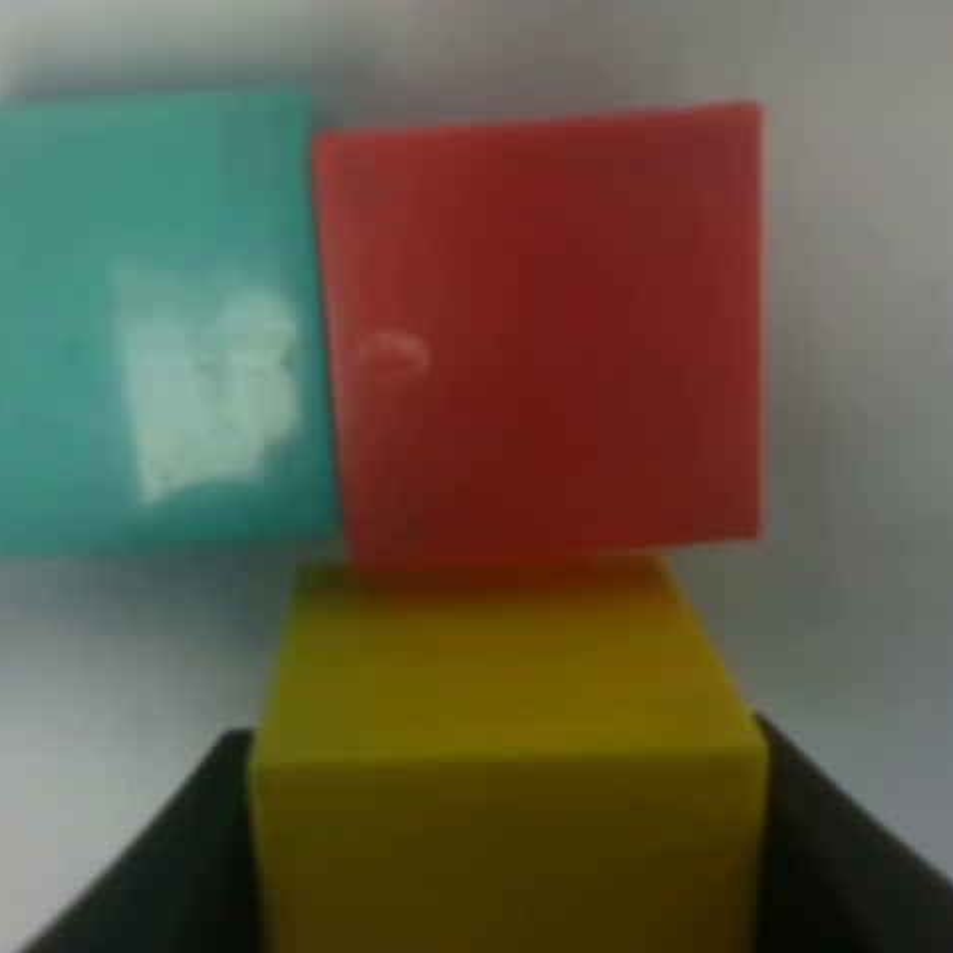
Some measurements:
If a laser pointer held at the yellow block near (509, 765) put its dot on the loose teal block near (104, 318), in which direction across the image was it shining, right or left? Answer in JSON.
Answer:
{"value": "left"}
Where should a text box go to avoid covering the loose teal block near (104, 318), right or left? Answer in JSON.
Answer:
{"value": "right"}
